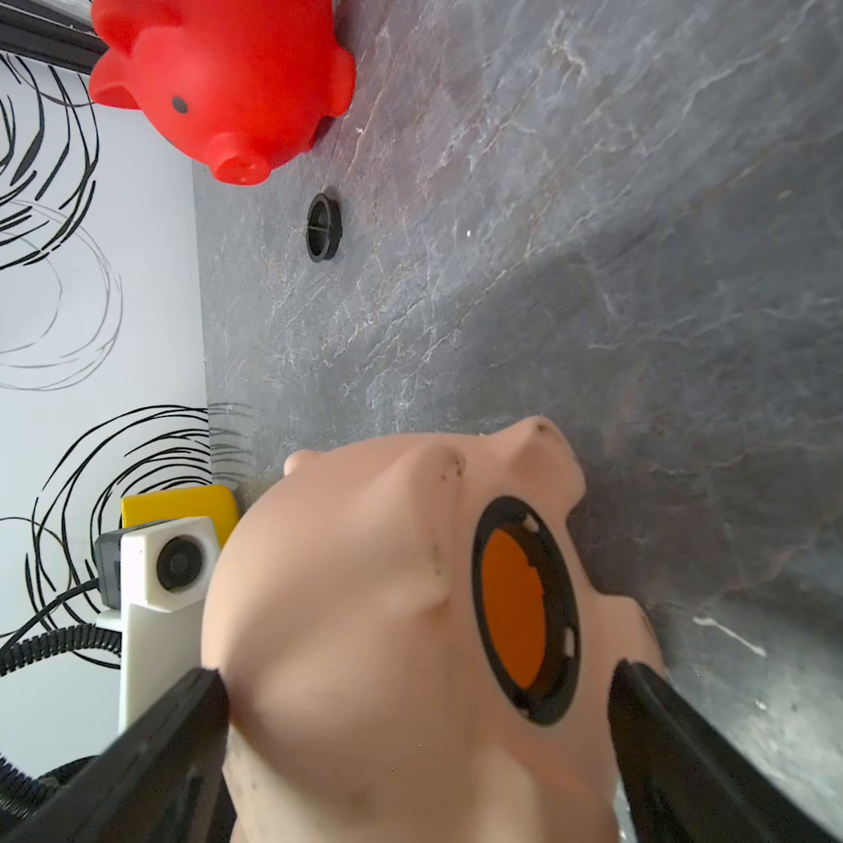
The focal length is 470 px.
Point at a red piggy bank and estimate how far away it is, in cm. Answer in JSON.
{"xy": [233, 72], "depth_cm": 20.5}
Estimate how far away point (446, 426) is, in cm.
19.6
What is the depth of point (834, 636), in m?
0.096
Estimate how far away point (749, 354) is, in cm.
10.5
